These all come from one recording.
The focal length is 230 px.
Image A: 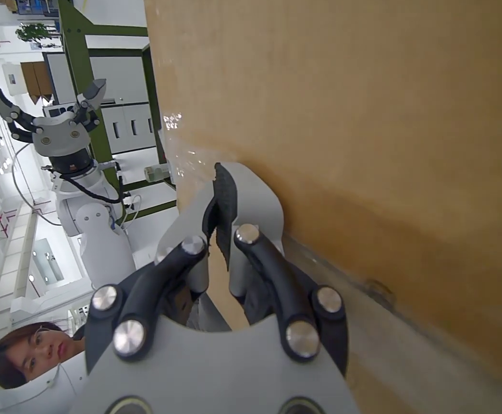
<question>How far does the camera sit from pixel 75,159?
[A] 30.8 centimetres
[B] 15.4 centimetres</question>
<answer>[A]</answer>
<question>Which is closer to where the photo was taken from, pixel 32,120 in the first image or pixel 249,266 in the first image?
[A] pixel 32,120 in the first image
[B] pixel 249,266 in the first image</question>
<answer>[B]</answer>
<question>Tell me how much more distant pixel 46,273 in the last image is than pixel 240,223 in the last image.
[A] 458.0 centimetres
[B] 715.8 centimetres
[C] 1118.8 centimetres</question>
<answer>[A]</answer>
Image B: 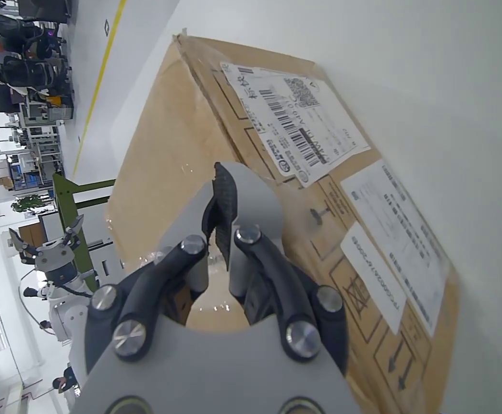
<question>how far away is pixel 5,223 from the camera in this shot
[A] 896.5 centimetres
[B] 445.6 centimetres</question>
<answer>[B]</answer>
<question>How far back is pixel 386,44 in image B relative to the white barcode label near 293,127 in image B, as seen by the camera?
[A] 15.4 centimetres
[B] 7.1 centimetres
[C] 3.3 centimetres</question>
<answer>[C]</answer>
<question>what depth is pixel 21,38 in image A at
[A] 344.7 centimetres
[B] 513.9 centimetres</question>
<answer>[A]</answer>
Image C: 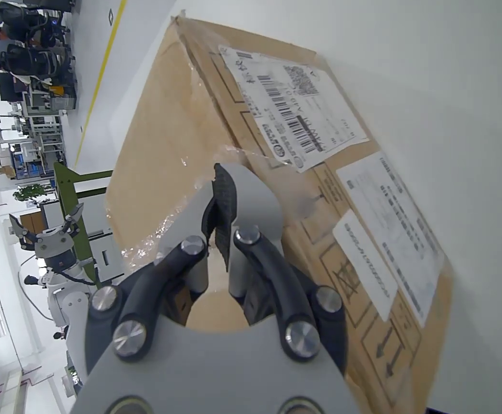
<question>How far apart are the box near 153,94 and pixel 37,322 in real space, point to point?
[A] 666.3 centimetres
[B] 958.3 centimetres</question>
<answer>[A]</answer>
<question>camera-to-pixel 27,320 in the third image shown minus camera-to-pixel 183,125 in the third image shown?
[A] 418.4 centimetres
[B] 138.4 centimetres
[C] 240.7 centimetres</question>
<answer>[A]</answer>
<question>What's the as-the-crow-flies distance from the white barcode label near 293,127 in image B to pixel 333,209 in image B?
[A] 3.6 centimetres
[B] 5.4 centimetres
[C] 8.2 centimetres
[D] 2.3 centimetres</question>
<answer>[B]</answer>
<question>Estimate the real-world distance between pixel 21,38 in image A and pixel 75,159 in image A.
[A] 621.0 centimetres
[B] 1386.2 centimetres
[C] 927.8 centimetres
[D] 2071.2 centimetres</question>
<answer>[A]</answer>
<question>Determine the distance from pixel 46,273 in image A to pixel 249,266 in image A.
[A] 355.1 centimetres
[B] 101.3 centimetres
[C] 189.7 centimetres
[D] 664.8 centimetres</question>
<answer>[D]</answer>
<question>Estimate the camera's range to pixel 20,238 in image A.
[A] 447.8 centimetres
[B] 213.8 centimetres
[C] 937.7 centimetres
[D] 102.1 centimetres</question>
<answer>[A]</answer>
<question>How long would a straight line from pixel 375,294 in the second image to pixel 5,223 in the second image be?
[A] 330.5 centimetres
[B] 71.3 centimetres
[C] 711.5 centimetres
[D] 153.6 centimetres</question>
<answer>[C]</answer>
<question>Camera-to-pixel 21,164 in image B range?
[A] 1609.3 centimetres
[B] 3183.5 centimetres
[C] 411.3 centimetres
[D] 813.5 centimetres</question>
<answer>[C]</answer>
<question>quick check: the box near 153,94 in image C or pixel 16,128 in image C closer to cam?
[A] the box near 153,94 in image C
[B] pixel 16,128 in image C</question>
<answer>[A]</answer>
